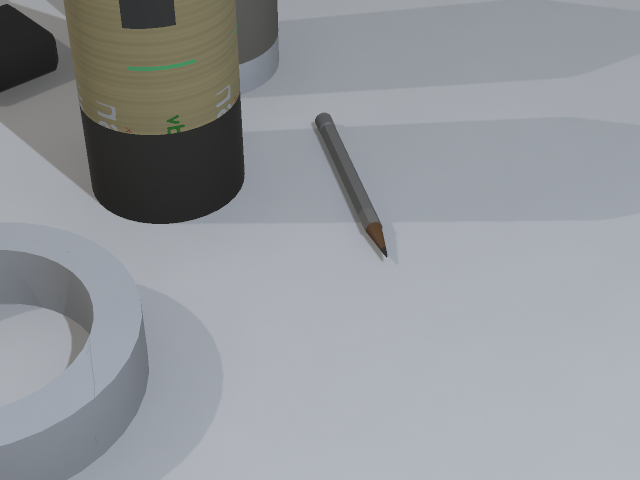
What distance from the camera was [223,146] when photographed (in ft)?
1.485

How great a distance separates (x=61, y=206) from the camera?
18.46 inches

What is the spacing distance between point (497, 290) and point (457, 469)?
84mm

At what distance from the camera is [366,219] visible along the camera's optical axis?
1.480 ft

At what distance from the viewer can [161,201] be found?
0.453m

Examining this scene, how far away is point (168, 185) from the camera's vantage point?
44.9 centimetres

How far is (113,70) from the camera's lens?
0.421 metres

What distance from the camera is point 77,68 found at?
0.435m

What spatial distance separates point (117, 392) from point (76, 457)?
2.2cm

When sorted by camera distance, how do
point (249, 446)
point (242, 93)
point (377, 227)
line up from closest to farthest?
1. point (249, 446)
2. point (377, 227)
3. point (242, 93)

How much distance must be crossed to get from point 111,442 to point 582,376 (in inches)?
5.94

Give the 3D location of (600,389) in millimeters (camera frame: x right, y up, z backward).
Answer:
(89, -48, -391)

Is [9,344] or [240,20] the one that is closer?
[9,344]

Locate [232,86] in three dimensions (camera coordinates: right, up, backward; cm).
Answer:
(-3.2, 5.6, -44.5)

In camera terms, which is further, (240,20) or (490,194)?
(240,20)

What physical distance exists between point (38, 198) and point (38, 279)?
66 mm

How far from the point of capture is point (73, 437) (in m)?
0.356

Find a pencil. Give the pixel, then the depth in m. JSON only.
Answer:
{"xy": [351, 180], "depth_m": 0.470}
